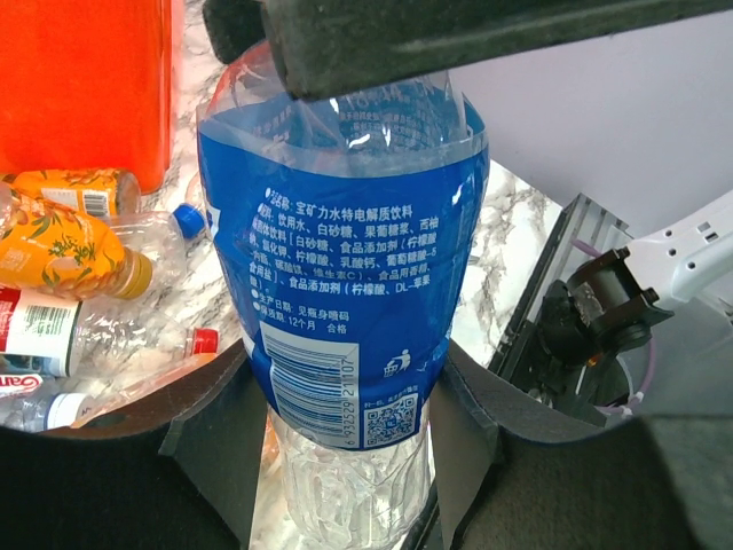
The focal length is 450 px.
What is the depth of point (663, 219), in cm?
68.1
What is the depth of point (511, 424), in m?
0.071
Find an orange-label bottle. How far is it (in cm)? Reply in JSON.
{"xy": [62, 252], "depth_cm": 28.7}
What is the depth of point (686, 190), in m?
0.639
